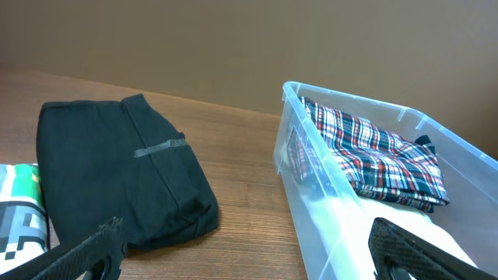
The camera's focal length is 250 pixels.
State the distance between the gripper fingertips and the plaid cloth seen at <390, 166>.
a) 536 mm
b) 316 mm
b
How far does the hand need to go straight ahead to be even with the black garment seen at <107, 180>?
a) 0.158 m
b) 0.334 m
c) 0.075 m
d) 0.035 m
a
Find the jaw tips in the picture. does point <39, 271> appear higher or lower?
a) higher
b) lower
b
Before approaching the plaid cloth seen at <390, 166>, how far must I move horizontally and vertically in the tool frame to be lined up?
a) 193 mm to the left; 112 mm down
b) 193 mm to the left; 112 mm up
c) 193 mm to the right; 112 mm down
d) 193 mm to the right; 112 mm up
c
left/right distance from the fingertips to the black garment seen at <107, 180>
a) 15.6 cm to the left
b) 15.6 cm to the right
a
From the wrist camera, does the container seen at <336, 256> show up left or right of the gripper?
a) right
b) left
a
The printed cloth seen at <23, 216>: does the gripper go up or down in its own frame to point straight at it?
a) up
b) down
b
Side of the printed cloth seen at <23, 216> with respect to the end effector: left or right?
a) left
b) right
a
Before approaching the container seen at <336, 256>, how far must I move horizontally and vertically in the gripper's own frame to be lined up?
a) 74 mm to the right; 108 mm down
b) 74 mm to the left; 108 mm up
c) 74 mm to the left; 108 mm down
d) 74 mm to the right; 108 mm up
a
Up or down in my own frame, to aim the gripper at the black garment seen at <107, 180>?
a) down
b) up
a
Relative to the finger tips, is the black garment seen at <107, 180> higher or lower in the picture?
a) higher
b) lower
a
